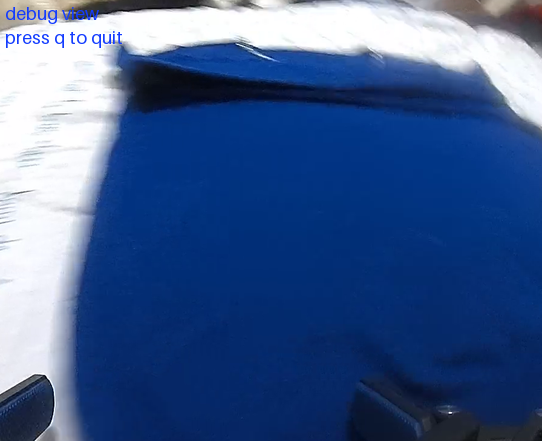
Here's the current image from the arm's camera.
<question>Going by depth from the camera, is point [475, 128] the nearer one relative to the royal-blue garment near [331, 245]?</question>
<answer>nope</answer>
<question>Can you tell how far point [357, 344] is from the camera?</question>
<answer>168 mm</answer>
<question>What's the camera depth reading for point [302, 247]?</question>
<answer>212 mm</answer>
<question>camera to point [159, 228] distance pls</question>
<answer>215 mm</answer>
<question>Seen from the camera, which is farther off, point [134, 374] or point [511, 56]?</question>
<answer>point [511, 56]</answer>
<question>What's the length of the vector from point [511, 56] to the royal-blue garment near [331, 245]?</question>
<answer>699 mm</answer>
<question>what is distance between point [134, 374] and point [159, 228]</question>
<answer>84 mm</answer>
